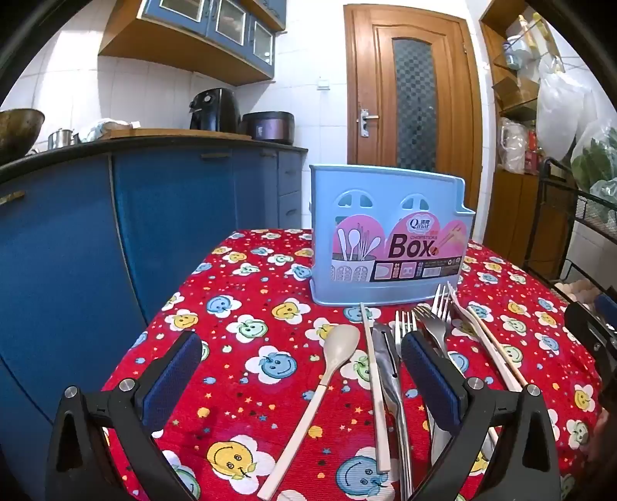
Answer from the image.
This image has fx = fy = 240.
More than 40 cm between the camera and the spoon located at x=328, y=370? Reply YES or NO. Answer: NO
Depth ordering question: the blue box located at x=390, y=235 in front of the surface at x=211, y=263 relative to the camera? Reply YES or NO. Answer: YES
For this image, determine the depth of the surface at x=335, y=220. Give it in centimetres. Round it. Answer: 22 cm
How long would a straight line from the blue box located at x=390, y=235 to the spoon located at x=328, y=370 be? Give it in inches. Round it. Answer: 5 in
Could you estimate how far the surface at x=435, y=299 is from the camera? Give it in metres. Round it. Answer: 0.24 m
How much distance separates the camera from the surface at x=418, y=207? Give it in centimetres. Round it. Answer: 21 cm
